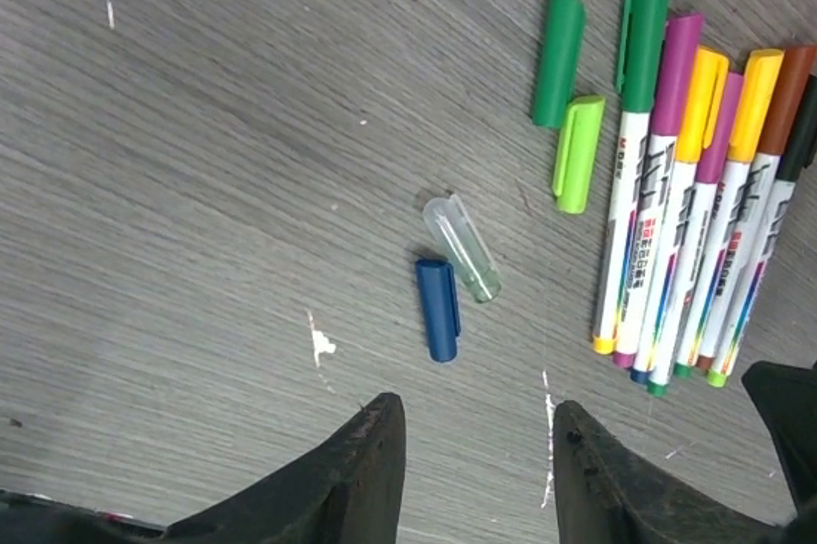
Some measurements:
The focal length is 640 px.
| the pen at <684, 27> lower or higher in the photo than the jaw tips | higher |
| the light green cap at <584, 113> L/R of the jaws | right |
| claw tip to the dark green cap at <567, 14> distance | 13.7cm |
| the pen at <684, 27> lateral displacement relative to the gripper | 7.1cm right |
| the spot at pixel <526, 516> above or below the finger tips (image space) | below |
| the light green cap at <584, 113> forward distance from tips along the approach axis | 12.1cm |
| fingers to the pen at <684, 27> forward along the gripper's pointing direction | 14.0cm |
